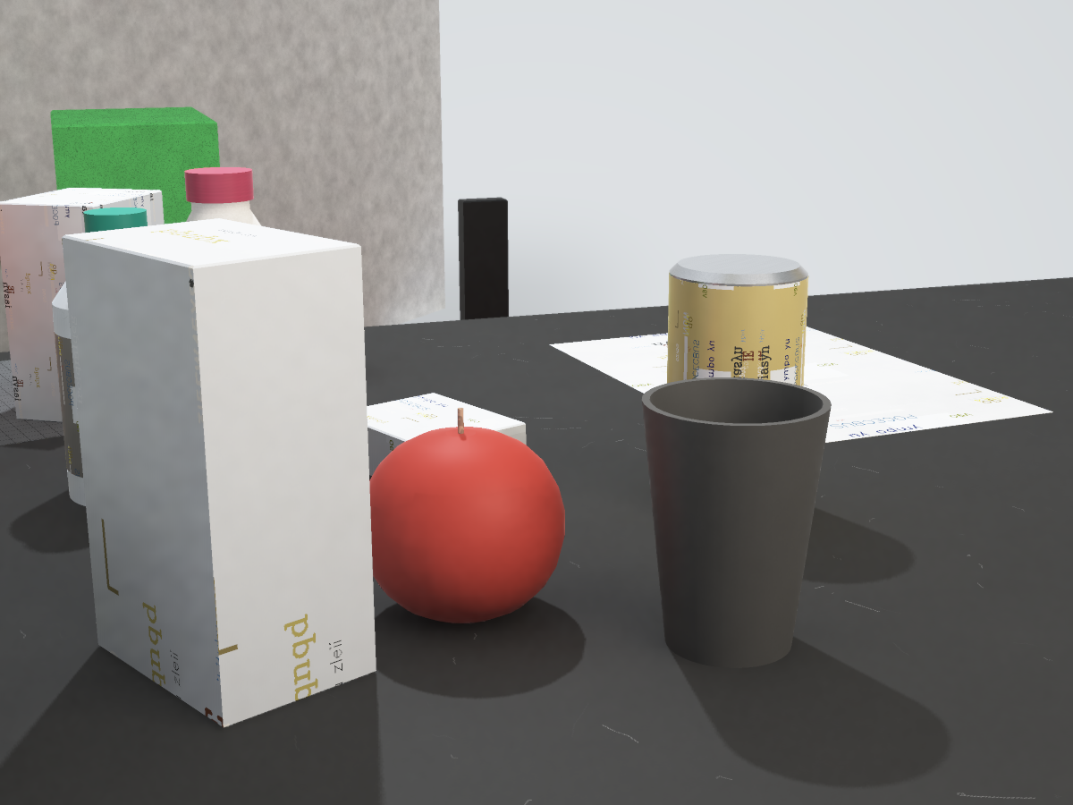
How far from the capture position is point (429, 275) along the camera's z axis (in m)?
5.909

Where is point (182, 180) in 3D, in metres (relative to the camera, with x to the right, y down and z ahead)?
(-0.607, -0.381, 2.480)

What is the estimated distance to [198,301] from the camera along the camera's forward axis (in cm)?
45.9

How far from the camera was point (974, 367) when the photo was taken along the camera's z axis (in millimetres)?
1002

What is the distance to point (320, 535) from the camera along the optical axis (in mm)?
510

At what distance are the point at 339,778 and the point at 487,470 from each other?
13.7cm

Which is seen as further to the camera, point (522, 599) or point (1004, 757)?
point (522, 599)

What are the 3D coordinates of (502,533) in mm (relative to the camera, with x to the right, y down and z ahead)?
(-13, 50, 547)

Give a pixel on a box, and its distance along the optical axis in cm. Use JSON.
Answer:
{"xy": [225, 458], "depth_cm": 47.7}

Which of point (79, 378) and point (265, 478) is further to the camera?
point (79, 378)

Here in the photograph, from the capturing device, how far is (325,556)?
20.19 inches

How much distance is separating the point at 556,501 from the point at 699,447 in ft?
0.259

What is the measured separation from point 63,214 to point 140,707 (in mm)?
411

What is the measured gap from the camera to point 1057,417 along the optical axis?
877 mm

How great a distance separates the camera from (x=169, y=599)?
1.673 ft

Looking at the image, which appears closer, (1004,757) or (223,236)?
(1004,757)

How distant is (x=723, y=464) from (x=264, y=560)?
164mm

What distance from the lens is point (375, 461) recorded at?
2.499 ft
